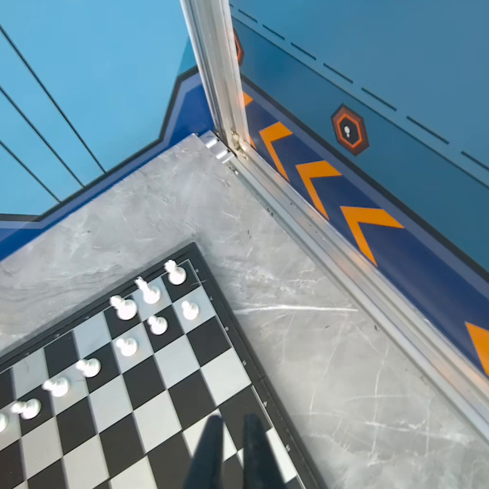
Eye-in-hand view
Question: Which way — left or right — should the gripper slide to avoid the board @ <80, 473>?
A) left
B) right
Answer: B)

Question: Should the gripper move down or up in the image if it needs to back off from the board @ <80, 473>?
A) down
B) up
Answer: B)

